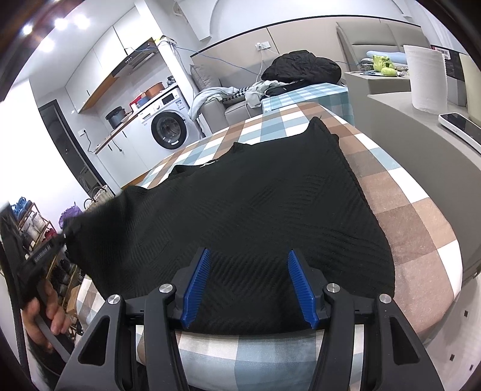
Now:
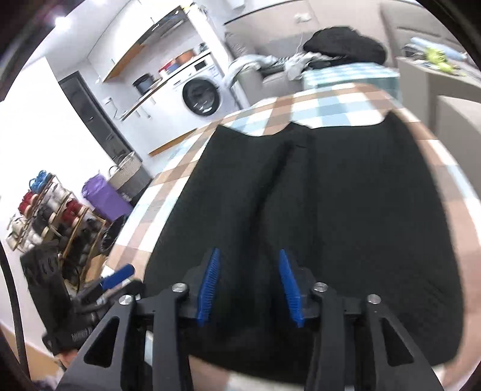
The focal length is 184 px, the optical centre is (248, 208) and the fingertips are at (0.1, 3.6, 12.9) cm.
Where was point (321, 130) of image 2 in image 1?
[257, 146]
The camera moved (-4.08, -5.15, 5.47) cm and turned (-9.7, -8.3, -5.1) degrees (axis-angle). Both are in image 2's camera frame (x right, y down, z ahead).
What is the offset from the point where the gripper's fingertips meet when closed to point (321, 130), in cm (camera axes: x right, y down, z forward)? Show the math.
Same point in image 1: (257, 146)
Lens distortion: too large to triangulate
Depth by eye: about 27.4 cm
Right of the camera: about 12.4 cm
Down from the camera: about -13.1 cm
Offset = (right, down, depth) - fingertips = (12.4, -13.1, 27.4) - (0.1, 3.6, 12.9) = (12.3, -16.7, 14.5) cm
Would the fingertips close on that exact spot? no
